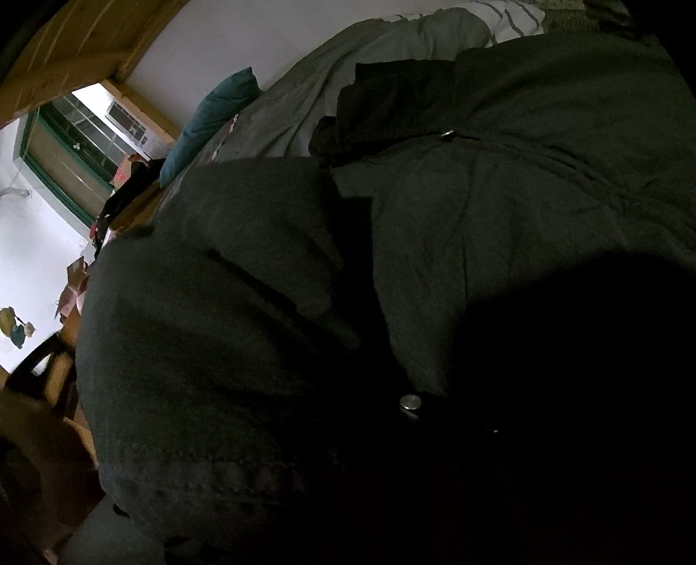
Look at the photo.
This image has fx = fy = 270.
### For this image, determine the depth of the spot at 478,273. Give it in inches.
4.3

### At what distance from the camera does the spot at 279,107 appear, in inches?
13.2

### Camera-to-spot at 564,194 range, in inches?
3.6

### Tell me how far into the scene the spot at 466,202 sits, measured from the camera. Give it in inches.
5.0

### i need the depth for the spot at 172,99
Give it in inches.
30.0

